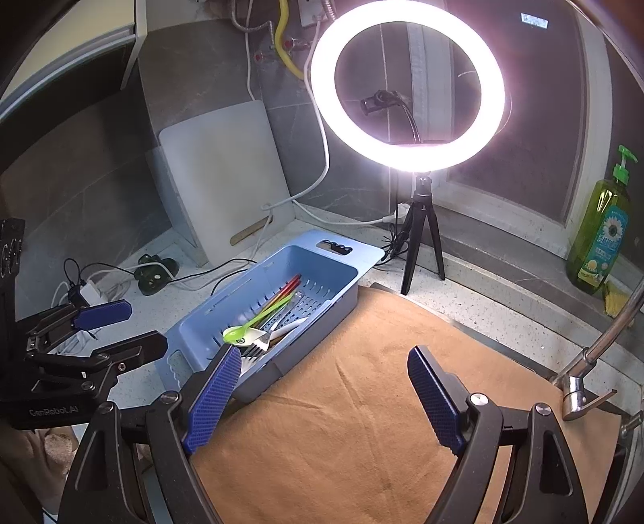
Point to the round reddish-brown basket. I can't see the round reddish-brown basket here.
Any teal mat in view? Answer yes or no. no
